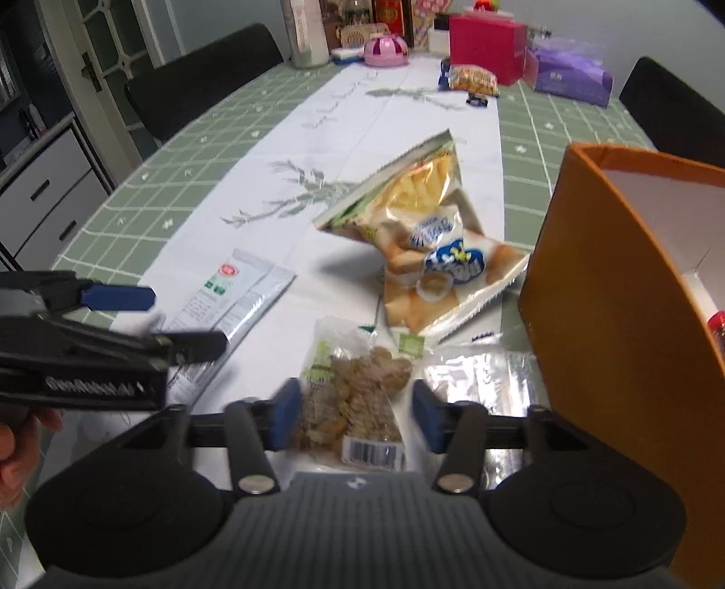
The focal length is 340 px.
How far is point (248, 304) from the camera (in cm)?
21.5
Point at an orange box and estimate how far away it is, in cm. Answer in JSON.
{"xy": [625, 277], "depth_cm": 9.3}
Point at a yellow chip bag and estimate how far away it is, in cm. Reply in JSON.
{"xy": [411, 209], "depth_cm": 18.0}
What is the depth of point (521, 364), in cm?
15.9
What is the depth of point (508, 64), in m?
0.417
